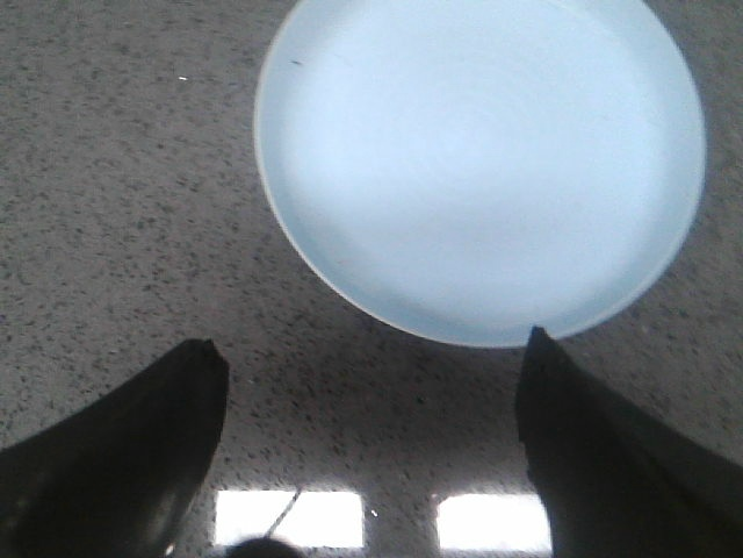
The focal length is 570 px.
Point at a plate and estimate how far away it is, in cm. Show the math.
Location: (481, 167)
Endpoints: (261, 173), (704, 173)
Size in the image = 704 - 261 = 443 px
Real size ~ 18.7 cm
Distance from the camera = focal length * real size / size in the image = 570 * 18.7 / 443 = 24.1 cm
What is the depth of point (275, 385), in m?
0.236
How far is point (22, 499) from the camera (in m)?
0.063
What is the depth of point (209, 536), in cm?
22.3
